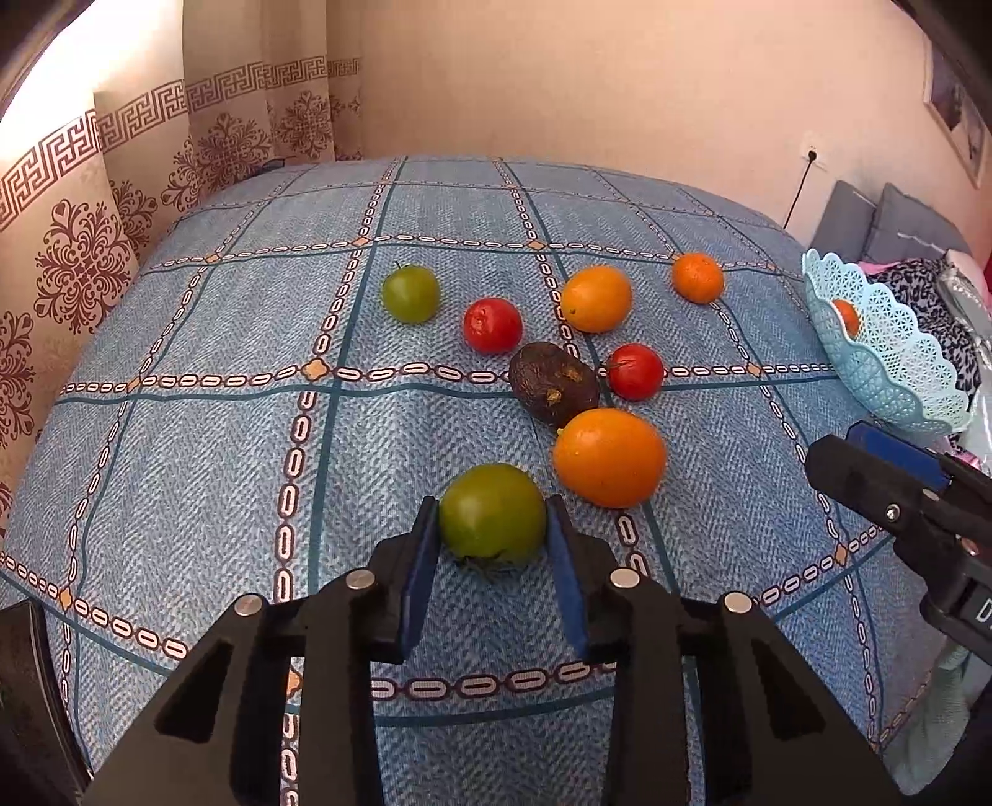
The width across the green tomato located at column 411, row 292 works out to 30 millimeters.
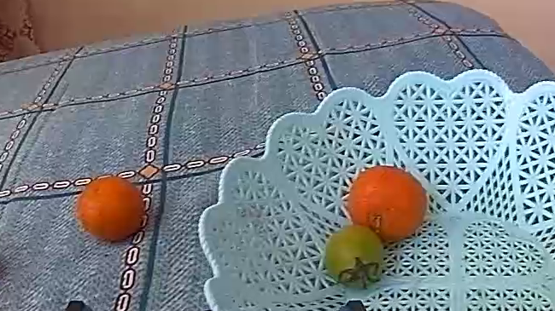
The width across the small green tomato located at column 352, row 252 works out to 26 millimeters.
